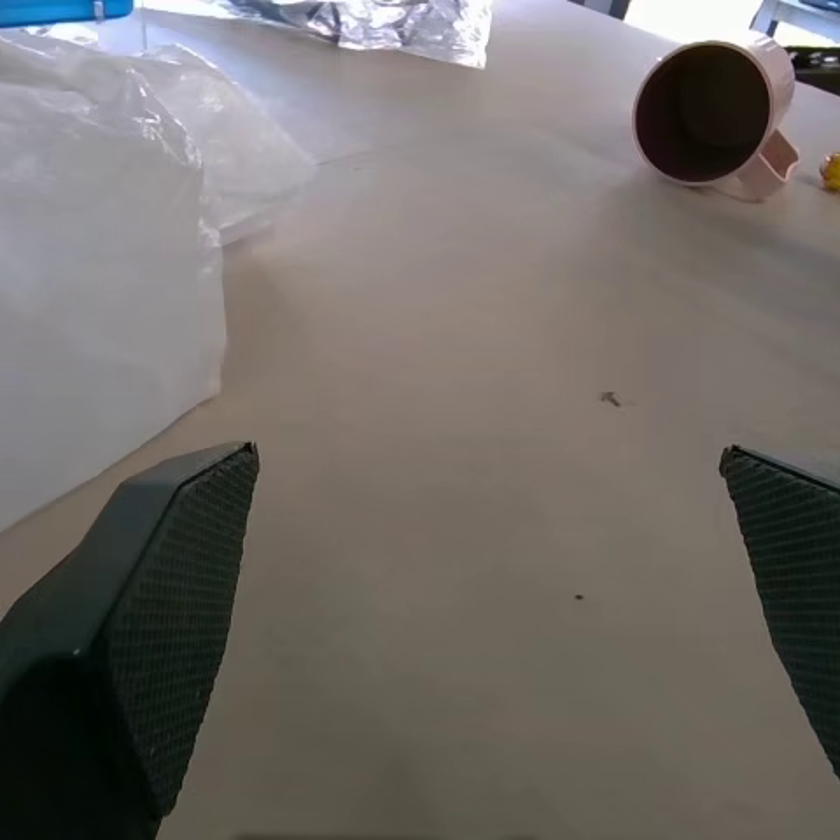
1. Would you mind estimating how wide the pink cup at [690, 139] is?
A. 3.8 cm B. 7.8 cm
B. 7.8 cm
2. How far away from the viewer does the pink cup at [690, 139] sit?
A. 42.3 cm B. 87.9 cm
A. 42.3 cm
